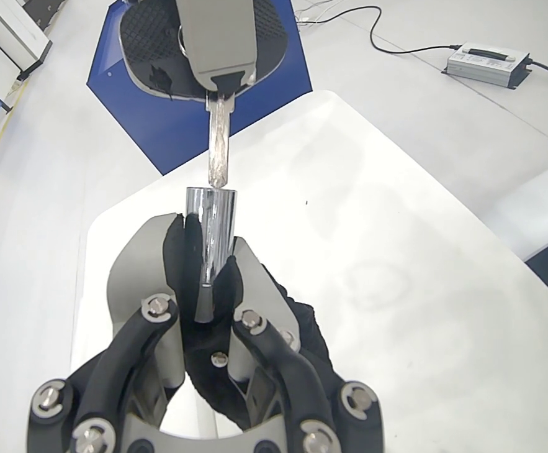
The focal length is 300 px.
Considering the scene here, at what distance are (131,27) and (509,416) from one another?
1.276 ft

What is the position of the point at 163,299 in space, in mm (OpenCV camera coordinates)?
(-31, 21, 80)

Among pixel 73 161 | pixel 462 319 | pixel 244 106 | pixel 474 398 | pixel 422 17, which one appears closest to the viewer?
pixel 474 398

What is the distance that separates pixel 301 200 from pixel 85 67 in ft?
14.503

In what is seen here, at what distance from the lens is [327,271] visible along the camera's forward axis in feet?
1.323

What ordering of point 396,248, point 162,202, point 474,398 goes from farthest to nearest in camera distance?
point 162,202 → point 396,248 → point 474,398

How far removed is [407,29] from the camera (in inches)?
67.75

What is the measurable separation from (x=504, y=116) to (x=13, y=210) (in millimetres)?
3159

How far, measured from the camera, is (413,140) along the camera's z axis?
1307mm

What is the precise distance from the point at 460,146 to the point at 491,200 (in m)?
0.257

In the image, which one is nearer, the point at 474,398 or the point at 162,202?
the point at 474,398

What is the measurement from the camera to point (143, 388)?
0.069 metres

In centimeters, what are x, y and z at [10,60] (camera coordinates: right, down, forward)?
(-463.3, -303.6, 443.4)

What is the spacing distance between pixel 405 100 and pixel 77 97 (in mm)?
3266

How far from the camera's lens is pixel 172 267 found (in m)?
0.098

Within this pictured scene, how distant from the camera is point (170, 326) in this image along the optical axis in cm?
7.6

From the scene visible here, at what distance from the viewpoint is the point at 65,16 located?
5.343 meters

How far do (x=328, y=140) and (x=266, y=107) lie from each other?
0.222m

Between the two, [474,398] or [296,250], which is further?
[296,250]

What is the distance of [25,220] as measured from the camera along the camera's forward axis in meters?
1.947

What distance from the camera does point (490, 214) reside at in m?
0.714

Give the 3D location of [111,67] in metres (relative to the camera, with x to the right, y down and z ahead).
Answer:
(-0.304, -0.306, 0.524)

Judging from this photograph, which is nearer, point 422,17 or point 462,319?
point 462,319
